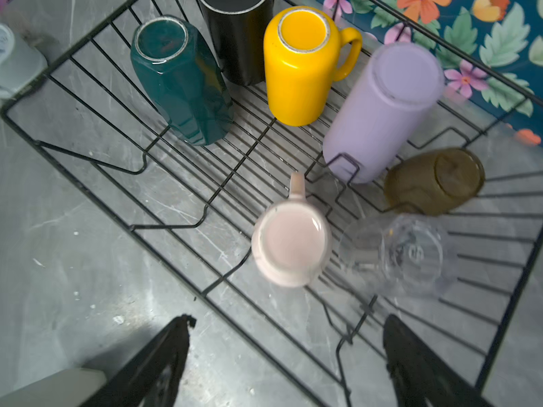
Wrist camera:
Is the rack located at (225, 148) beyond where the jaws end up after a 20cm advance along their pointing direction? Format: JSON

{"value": true}

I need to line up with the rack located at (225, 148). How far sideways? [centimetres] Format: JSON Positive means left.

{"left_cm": 7.9}

